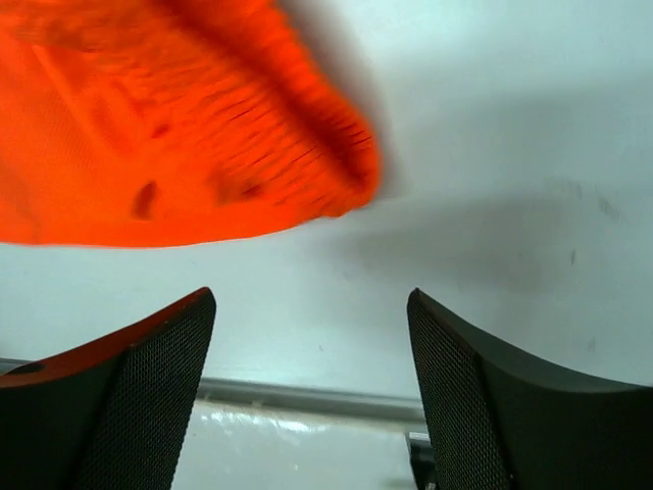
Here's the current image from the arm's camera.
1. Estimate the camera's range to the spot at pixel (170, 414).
4.2 in
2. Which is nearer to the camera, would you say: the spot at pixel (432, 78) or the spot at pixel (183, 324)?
The spot at pixel (183, 324)
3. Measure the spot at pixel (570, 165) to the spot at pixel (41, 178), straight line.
11.8 in
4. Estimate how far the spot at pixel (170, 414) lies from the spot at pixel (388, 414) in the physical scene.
8.7 in
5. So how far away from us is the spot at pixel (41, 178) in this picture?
10.1 in
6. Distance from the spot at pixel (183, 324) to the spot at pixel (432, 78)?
5.3 in
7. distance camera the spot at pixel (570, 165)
6.5 in
